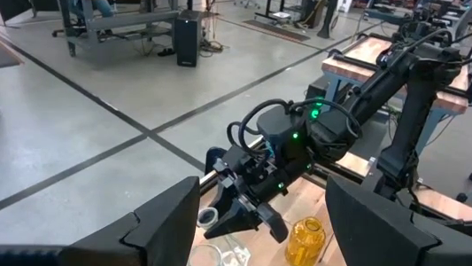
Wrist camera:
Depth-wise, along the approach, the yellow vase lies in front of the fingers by 31.0 centimetres.
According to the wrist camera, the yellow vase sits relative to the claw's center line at 27.8 centimetres down.
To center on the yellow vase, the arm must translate right.
